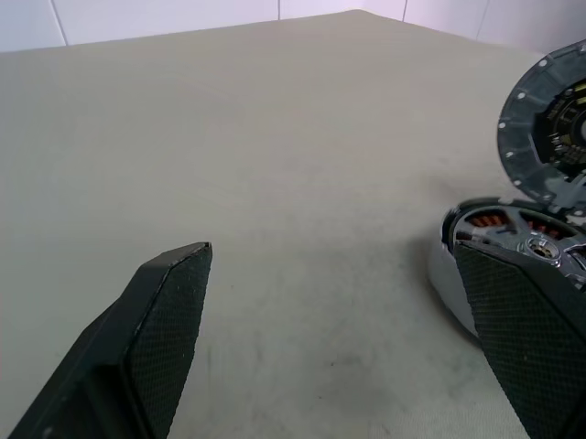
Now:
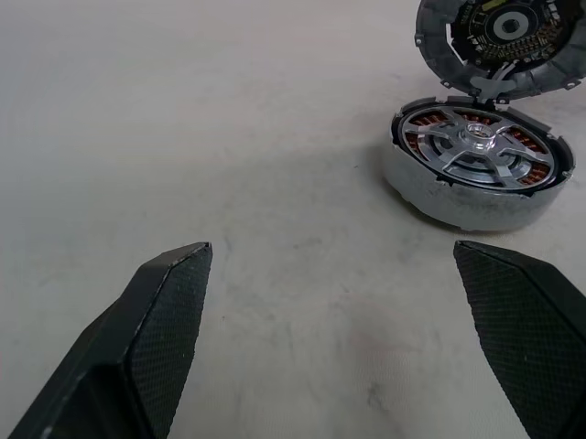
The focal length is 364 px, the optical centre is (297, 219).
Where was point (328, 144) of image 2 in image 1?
[371, 235]
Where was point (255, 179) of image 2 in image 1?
[294, 269]
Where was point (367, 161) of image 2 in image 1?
[412, 259]
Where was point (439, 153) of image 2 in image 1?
hidden
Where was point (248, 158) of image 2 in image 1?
[288, 243]
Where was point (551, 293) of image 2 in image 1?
on the gripper
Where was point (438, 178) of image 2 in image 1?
hidden
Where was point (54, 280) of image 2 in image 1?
hidden
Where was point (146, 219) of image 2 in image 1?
hidden
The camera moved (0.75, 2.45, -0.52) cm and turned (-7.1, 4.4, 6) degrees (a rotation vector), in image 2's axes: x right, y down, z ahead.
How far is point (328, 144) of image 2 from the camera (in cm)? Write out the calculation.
Same point in image 1: (371, 235)
Lens distortion: small
Corrected for the turn = (371, 235) rotated by (7.1, -4.4, -6) degrees = (341, 184)
Shift in y = 184 - 144 = 40 px
Pixels from centre = 184 - 219 = -35 px
Depth = (focal length * move down - pixels from centre * move ahead) / shift = (364 * 2.45 - (-35) * (-0.52)) / 40 = (891.8 - 18.2) / 40 = 873.6 / 40 = 21.8 cm
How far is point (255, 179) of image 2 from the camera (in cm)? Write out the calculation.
Same point in image 1: (294, 269)
Lens distortion: small
Corrected for the turn = (294, 269) rotated by (7.1, -4.4, -6) degrees = (269, 225)
Shift in y = 225 - 179 = 46 px
Pixels from centre = 225 - 219 = 6 px
Depth = (focal length * move down - pixels from centre * move ahead) / shift = (364 * 2.45 - 6 * (-0.52)) / 46 = (891.8 - (-3.12)) / 46 = 894.92 / 46 = 19.5 cm
